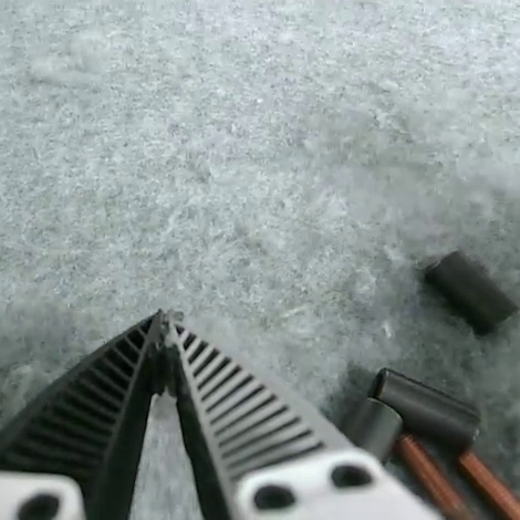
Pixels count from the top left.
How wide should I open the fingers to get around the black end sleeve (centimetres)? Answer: Approx. 1.7 centimeters.
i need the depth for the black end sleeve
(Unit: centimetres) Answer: Approx. 16.8 centimeters.
